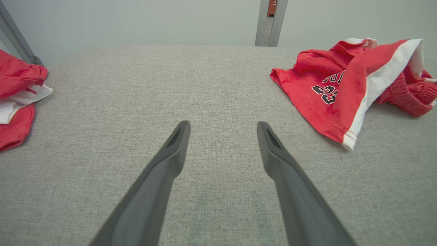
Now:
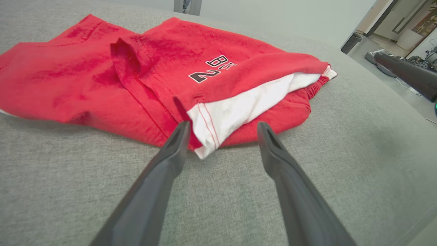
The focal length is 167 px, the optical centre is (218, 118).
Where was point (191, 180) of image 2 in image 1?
[315, 177]
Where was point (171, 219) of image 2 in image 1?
hidden
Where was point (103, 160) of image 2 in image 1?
[252, 155]
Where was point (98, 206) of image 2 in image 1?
[255, 184]
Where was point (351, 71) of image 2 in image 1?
out of view
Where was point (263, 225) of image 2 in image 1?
[381, 223]
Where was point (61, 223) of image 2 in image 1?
[235, 190]
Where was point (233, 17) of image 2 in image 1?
[311, 41]
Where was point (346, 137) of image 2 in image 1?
out of view
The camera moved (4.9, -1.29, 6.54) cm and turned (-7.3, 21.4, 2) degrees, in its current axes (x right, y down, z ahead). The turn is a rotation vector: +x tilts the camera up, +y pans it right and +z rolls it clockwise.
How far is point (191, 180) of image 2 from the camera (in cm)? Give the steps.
Same point in image 1: (315, 177)
Lens distortion: small
Without the rotation = (315, 177) rotated by (7.3, -21.4, -2) degrees = (243, 146)
Disparity in x = 243 - 191 = 52 px
Pixels from centre = 243 - 218 = 25 px
Depth = (focal length · move right - pixels from centre · move ahead) / disparity = (167 · 4.9 - 25 · 6.54) / 52 = (818.3 - 163.5) / 52 = 654.8 / 52 = 12.6 cm
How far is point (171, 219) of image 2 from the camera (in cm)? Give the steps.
Same point in image 1: hidden, so can't triangulate
Depth by eye ≈ 10.7 cm
